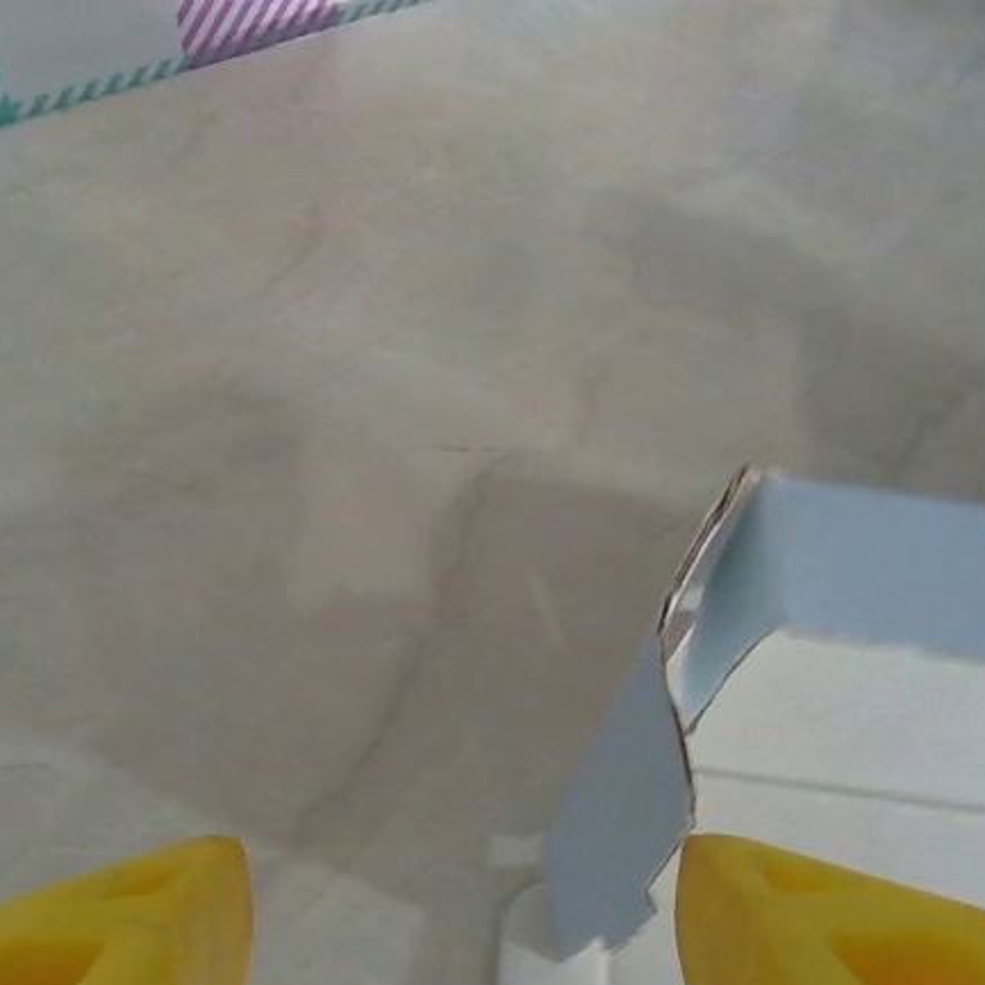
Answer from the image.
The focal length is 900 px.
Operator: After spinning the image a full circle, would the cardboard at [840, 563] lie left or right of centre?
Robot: right
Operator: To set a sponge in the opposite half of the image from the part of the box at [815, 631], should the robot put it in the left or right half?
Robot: left
